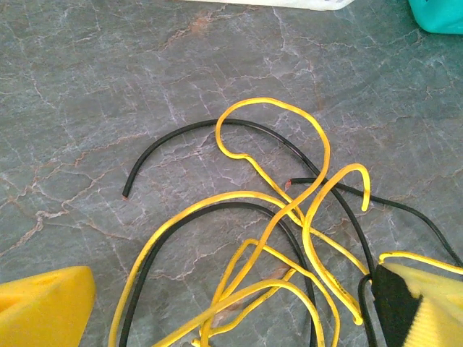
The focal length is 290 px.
the teal basket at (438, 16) above/below tool axis (wrist cam): 8.7 cm up
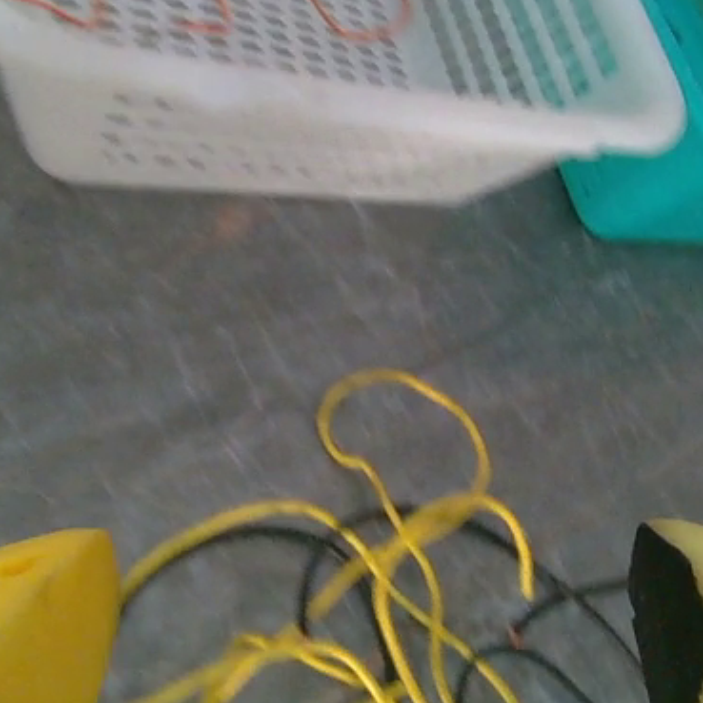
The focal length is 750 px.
the white basket at (526, 65) above/below tool axis (wrist cam): 1.4 cm up
